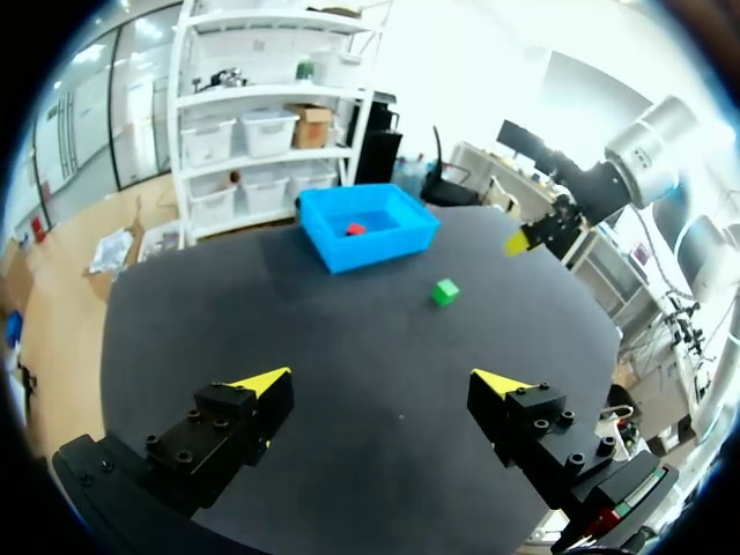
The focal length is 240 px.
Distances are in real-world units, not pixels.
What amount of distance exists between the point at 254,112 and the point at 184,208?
28.14 inches

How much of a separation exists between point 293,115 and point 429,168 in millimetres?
1347

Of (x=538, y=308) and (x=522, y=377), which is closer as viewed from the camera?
(x=522, y=377)

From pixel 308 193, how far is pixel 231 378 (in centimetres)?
34.9

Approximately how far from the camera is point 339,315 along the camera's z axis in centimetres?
34.3

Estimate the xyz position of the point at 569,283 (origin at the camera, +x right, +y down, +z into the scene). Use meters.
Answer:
(0.600, 0.003, 0.605)

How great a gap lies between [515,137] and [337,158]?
2.366 metres

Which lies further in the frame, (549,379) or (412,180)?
(412,180)

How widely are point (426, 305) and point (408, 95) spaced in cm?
214.5

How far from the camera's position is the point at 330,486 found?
7.23 inches

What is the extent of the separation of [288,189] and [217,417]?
1.651m

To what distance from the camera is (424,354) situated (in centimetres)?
33.1

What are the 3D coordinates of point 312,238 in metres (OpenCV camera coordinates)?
(-0.122, -0.079, 0.424)

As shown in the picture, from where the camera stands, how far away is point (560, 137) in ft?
6.909

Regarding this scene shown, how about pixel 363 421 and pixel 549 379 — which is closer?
pixel 363 421

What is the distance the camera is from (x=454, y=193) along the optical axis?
154.2 centimetres

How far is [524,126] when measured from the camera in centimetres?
244.8

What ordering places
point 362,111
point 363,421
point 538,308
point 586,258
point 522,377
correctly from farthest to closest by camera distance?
point 586,258
point 362,111
point 538,308
point 522,377
point 363,421

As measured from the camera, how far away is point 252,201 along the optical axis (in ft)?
4.282

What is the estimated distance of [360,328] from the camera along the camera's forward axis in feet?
1.098

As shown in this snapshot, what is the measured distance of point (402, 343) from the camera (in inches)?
13.16

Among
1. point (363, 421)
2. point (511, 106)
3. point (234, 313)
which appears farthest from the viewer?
point (511, 106)

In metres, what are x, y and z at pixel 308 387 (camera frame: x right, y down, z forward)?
(-0.085, 0.123, 0.258)
